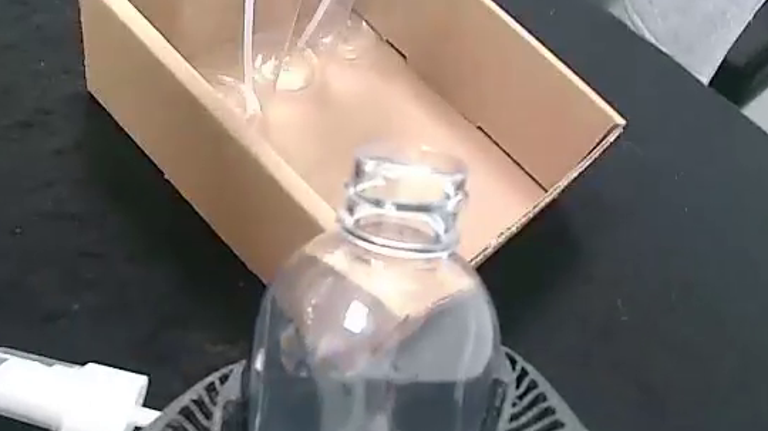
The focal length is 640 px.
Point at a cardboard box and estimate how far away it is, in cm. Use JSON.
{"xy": [452, 77], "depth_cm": 29.7}
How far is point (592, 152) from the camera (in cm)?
26.3
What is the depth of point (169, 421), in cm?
10.4
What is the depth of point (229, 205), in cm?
21.3
